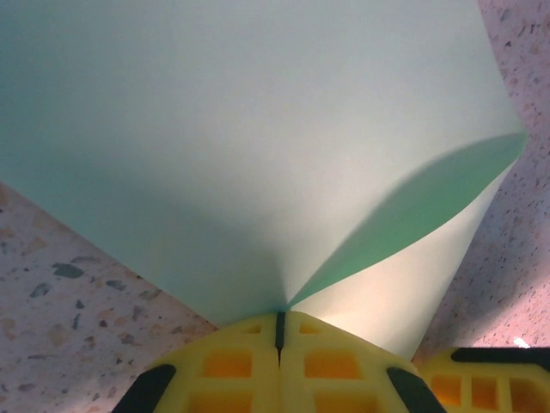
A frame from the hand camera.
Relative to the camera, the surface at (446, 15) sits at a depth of 80 mm.
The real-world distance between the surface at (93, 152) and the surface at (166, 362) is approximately 41 mm.
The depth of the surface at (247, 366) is 69 mm.
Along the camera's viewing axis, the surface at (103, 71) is 55 mm out.
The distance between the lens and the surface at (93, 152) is 59 mm.
